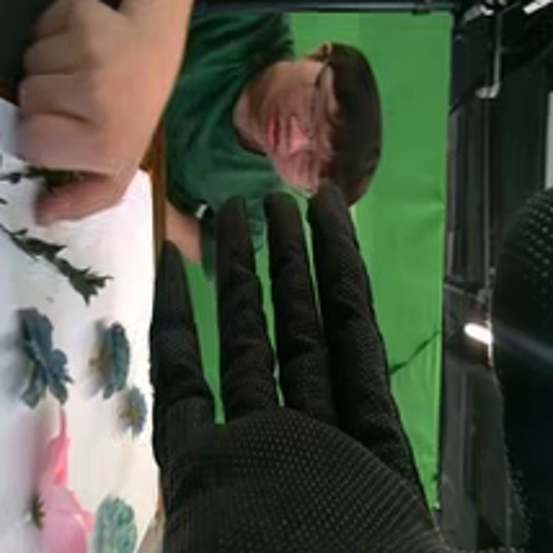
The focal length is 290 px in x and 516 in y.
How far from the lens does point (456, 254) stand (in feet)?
10.347

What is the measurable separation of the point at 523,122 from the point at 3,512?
3.425 meters

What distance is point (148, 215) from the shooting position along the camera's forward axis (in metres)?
0.447

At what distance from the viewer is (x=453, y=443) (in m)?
2.999

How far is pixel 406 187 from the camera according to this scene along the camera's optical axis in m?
1.596

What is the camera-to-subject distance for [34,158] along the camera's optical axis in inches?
8.58

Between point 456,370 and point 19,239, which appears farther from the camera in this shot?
point 456,370

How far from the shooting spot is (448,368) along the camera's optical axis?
304.4cm

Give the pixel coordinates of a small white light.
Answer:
(479, 334)

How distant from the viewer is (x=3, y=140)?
0.209 meters

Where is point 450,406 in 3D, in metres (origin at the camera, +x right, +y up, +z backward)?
(1.827, -0.771, -3.020)

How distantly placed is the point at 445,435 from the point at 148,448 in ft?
11.079

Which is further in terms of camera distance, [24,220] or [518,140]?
[518,140]

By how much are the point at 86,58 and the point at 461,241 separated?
3.646 metres

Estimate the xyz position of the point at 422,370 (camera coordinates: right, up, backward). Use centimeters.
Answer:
(79.0, -28.8, -156.6)

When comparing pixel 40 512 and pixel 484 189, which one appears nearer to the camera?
pixel 40 512

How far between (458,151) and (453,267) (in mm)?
729

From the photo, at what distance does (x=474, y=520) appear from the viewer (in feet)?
9.186
